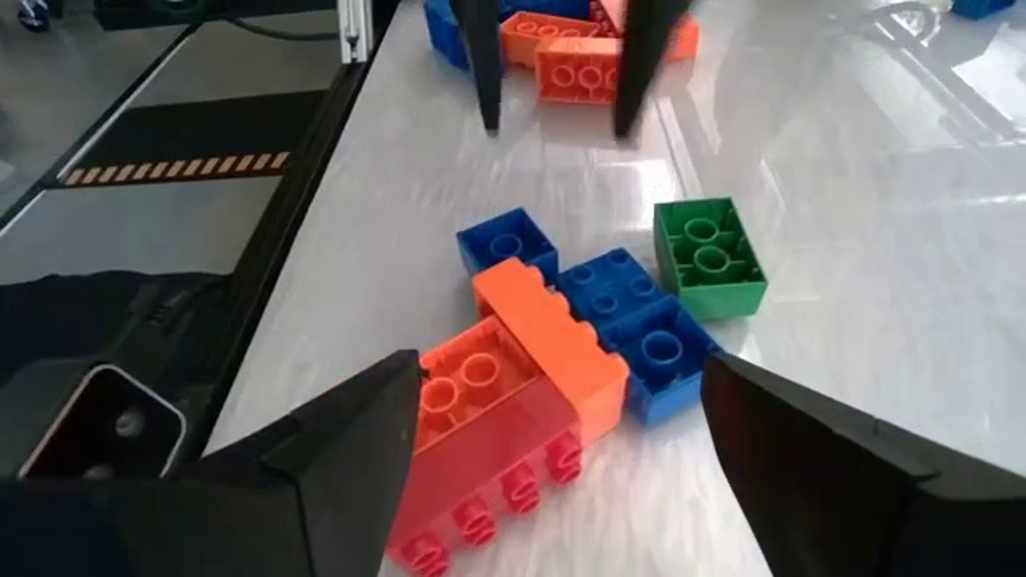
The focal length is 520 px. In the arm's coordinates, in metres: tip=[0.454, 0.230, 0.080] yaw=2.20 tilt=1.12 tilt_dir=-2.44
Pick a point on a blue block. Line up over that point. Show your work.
Blue block: at (507, 238)
Going straight down, the gripper lands at: (580, 506)
Offset right in the picture ≈ -0.020 m
Offset up in the picture ≈ 0.098 m
Picture right, in the arm's axes = (cos(yaw), sin(yaw)) = (cos(2.20), sin(2.20)) = (-0.589, 0.808)
Picture up, in the arm's axes = (-sin(yaw), cos(yaw)) = (-0.808, -0.589)
Move = offset right × picture right + offset up × picture up = -0.020 × (-0.589, 0.808) + 0.098 × (-0.808, -0.589) = (-0.067, -0.074) m
Target = tip + move = (0.454, 0.230) + (-0.067, -0.074) = (0.387, 0.156) m
Length of the move = √((-0.067)² + (-0.074)²) = 0.100 m
Lined up to begin with (within 0.02 m)? 0.100 ≥ 0.02, so no
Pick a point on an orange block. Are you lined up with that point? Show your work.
Orange block: at (585, 371)
Going straight down, the gripper lands at: (580, 506)
Offset right in the picture ≈ 0.005 m
Offset up in the picture ≈ 0.029 m
Picture right, in the arm's axes = (cos(yaw), sin(yaw)) = (cos(2.20), sin(2.20)) = (-0.589, 0.808)
Picture up, in the arm's axes = (-sin(yaw), cos(yaw)) = (-0.808, -0.589)
Move = offset right × picture right + offset up × picture up = 0.005 × (-0.589, 0.808) + 0.029 × (-0.808, -0.589) = (-0.026, -0.013) m
Target = tip + move = (0.454, 0.230) + (-0.026, -0.013) = (0.428, 0.217) m
Length of the move = √((-0.026)² + (-0.013)²) = 0.029 m
Lined up (within 0.02 m)? 0.029 ≥ 0.02, so no
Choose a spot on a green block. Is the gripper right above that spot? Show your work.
Green block: at (710, 271)
Going straight down, the gripper lands at: (580, 506)
Offset right in the picture ≈ 0.055 m
Offset up in the picture ≈ 0.074 m
Picture right, in the arm's axes = (cos(yaw), sin(yaw)) = (cos(2.20), sin(2.20)) = (-0.589, 0.808)
Picture up, in the arm's axes = (-sin(yaw), cos(yaw)) = (-0.808, -0.589)
Move = offset right × picture right + offset up × picture up = 0.055 × (-0.589, 0.808) + 0.074 × (-0.808, -0.589) = (-0.092, 0.001) m
Target = tip + move = (0.454, 0.230) + (-0.092, 0.001) = (0.362, 0.231) m
Length of the move = √((-0.092)² + 0.001²) = 0.092 m
Lined up (within 0.02 m)? 0.092 ≥ 0.02, so no
